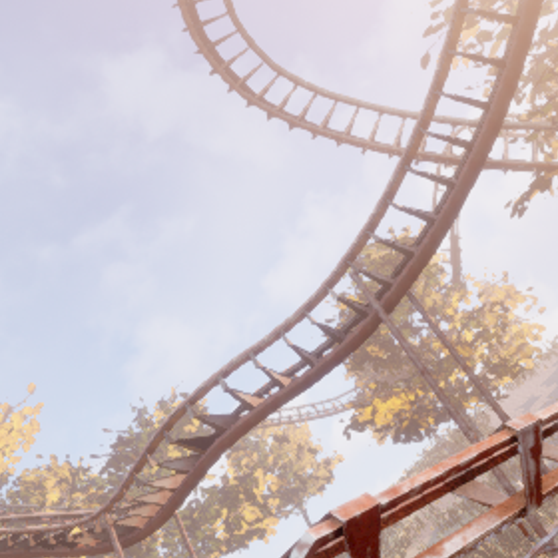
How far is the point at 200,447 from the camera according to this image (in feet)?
53.6

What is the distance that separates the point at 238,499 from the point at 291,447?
48.9ft

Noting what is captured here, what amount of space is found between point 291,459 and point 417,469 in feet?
39.4

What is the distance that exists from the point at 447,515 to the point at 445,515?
0.39 meters

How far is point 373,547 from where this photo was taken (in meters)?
1.15

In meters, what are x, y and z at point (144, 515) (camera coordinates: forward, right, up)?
(18.47, -3.76, -6.33)

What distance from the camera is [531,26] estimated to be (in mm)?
12254

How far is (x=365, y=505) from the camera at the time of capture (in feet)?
3.76

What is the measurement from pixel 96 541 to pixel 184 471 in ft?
19.8

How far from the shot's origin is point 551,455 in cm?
173

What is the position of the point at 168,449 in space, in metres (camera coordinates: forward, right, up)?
(50.07, -8.50, -12.46)

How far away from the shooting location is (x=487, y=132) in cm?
1310

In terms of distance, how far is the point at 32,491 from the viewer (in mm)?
59555

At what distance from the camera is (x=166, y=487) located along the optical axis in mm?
17308

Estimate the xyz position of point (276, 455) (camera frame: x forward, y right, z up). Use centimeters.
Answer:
(6367, -49, -1622)

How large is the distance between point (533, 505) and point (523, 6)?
13.0 metres

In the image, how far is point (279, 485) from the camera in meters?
59.5

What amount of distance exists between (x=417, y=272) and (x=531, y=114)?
7388 mm
